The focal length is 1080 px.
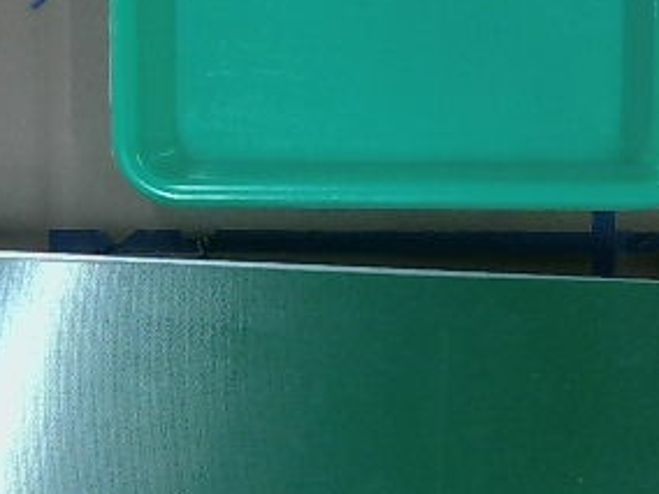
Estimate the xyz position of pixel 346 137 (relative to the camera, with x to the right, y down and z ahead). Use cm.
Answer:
(0.8, -4.8, 48.0)

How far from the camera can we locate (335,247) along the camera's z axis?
0.486 meters

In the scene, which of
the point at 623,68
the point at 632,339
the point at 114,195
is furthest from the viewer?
the point at 114,195

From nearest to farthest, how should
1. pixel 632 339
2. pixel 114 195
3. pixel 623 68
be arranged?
pixel 632 339
pixel 623 68
pixel 114 195

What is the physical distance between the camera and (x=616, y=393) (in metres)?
0.406

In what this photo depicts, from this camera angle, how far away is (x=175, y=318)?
42.3 centimetres

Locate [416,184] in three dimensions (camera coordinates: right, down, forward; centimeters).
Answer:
(3.7, -2.6, 45.4)

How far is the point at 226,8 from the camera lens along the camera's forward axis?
1.588 feet

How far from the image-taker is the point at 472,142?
473 millimetres

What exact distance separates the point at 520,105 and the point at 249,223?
0.430ft

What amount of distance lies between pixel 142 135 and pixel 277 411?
0.136 metres

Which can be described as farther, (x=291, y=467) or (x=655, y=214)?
(x=655, y=214)

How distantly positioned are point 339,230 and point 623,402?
150 mm

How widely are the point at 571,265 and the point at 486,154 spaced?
2.48 inches

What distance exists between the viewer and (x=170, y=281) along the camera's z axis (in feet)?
1.388

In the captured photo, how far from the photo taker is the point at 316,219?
0.486 metres

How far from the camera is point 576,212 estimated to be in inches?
18.69

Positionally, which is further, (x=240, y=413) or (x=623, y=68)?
(x=623, y=68)

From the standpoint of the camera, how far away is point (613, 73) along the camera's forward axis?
0.465 m

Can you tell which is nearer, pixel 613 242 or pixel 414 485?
pixel 414 485

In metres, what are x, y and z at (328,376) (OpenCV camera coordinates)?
(0.000, 0.050, 0.418)

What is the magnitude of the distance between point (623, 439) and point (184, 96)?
0.785 ft

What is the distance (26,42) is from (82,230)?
0.282 feet
